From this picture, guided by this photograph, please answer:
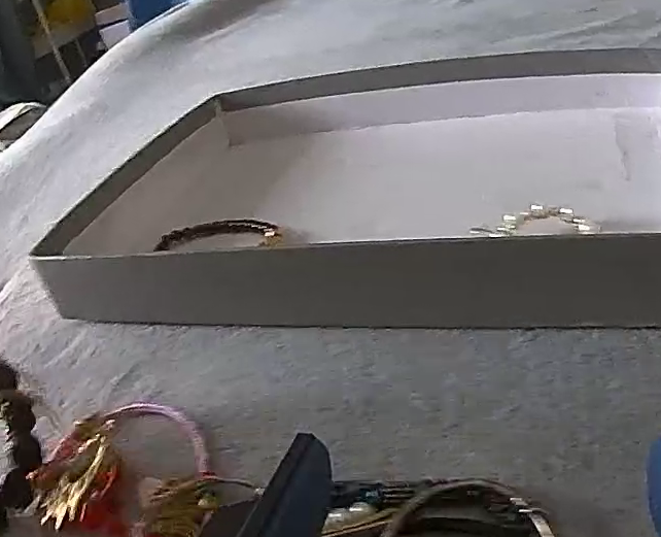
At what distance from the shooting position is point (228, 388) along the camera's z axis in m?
0.22

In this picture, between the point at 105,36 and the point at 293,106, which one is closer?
the point at 293,106

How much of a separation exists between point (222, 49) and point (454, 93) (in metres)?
0.45

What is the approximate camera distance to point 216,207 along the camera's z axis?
0.34 m

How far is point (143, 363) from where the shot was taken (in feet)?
0.81

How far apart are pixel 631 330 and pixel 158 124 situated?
17.65 inches

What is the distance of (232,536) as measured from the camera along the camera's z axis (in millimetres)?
86

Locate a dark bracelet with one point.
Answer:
(219, 234)

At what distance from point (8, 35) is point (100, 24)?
35.1cm

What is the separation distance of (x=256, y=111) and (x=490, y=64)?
0.15 m

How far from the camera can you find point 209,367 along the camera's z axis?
23.1cm

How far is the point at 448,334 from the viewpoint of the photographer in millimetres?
210

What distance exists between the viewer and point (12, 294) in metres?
0.34

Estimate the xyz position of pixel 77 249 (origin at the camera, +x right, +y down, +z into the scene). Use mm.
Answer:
(-127, -10, 299)

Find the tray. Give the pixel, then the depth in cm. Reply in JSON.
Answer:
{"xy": [389, 291], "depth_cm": 20.8}

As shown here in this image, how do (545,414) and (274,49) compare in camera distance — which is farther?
(274,49)

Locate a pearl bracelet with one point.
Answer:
(544, 212)

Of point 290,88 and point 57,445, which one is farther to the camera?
point 290,88

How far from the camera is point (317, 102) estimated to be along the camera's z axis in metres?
0.39

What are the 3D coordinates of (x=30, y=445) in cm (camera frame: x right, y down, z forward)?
(-11.3, 6.1, 20.7)
